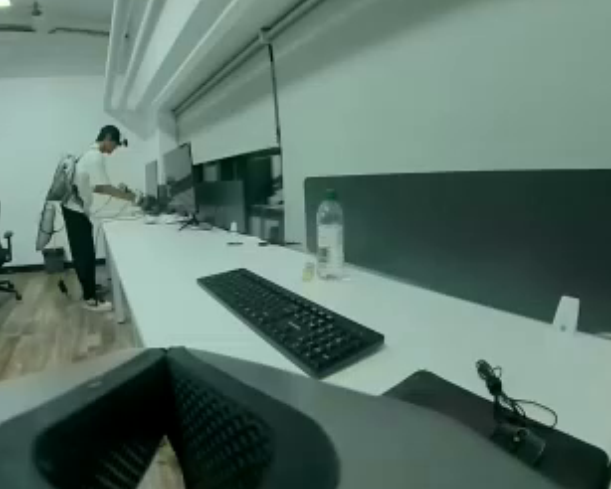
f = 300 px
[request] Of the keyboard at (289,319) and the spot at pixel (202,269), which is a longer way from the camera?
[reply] spot at pixel (202,269)
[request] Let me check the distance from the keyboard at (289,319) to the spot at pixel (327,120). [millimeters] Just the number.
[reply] 958
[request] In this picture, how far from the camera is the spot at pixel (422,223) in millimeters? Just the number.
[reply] 698
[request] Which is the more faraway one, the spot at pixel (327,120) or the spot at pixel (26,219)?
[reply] spot at pixel (26,219)
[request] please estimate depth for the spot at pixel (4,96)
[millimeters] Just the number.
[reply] 2220
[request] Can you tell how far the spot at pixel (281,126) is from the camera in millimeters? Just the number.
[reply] 1492
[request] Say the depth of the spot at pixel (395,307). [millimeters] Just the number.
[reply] 646
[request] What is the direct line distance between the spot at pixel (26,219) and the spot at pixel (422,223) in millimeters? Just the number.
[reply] 4185
